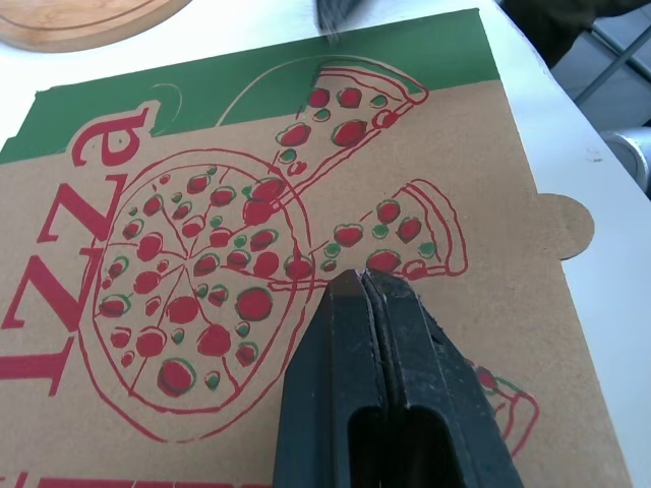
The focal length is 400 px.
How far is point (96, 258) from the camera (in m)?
0.14
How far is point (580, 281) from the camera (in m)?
0.09
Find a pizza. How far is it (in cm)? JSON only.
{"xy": [188, 315], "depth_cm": 11.6}
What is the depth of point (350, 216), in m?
0.12
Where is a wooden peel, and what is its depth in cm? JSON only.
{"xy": [48, 25], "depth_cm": 25.4}
